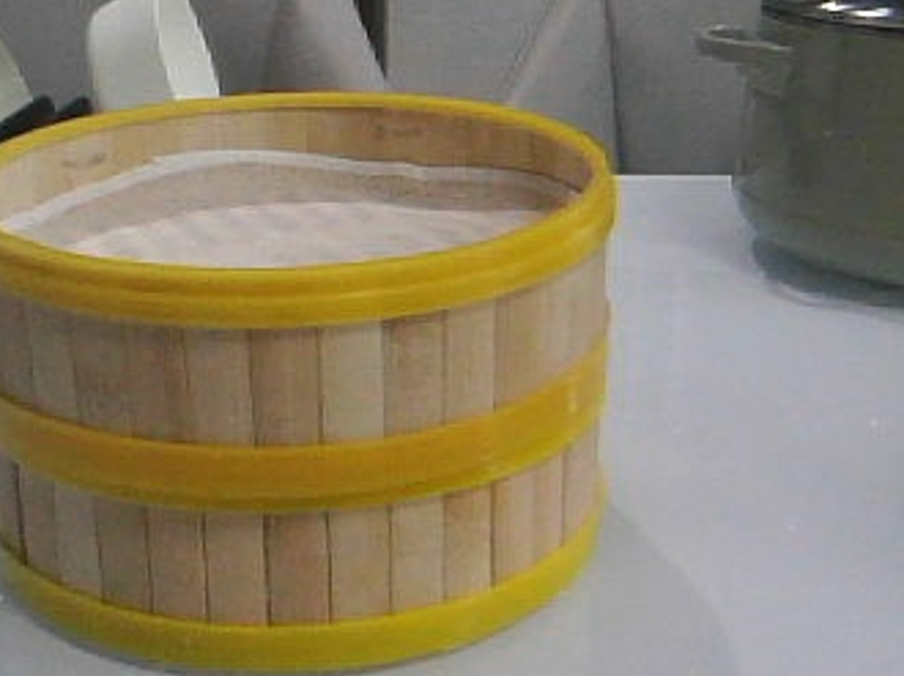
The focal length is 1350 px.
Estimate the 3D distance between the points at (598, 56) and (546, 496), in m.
0.740
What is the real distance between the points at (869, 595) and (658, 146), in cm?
69.8
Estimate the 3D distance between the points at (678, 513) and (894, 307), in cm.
27.5
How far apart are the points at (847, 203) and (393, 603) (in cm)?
40.5
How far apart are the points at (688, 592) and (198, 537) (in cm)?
16.9
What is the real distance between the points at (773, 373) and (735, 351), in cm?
2.9
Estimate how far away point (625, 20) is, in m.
1.091
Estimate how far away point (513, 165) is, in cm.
50.9
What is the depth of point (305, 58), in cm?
103.7
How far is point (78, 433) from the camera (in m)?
0.382
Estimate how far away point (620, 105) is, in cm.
108.3
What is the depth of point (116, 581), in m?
0.402
